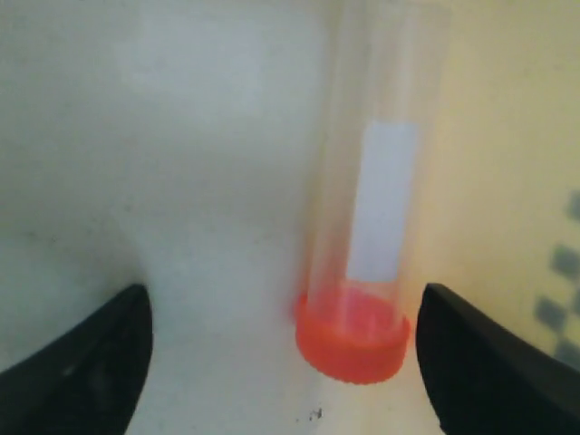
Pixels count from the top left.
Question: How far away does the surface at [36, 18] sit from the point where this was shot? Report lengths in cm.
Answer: Somewhere near 9.2 cm.

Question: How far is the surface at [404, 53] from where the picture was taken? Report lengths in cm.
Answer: About 12.1 cm from the camera.

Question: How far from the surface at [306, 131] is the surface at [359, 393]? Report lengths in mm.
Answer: Roughly 102 mm.

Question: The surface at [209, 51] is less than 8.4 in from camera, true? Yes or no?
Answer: Yes.

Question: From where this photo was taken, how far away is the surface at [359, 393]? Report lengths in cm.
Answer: Looks like 16.5 cm.

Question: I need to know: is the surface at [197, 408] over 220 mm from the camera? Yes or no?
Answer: No.

